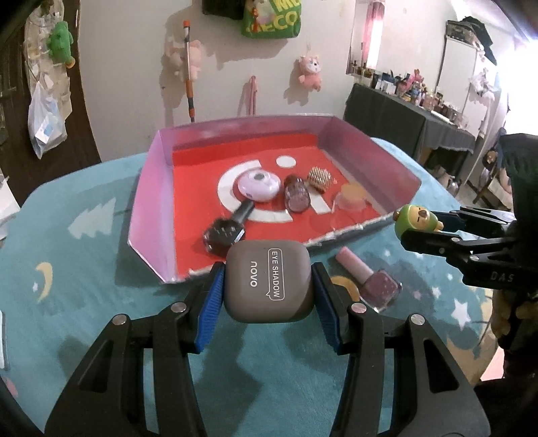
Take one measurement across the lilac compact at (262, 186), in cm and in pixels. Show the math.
Real size ≈ 5.3 cm
Edges: (239, 178), (278, 192)
Apparent size = √((278 − 239)² + (192 − 178)²) = 41 px
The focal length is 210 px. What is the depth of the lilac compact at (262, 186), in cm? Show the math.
Depth = focal length × real size / apparent size = 210 × 5.3 / 41 = 27.1 cm
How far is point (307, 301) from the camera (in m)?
0.098
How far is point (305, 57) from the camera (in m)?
0.991
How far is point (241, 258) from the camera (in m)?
0.110
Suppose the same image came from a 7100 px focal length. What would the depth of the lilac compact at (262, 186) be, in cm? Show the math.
Depth = focal length × real size / apparent size = 7100 × 5.3 / 41 = 917.8 cm
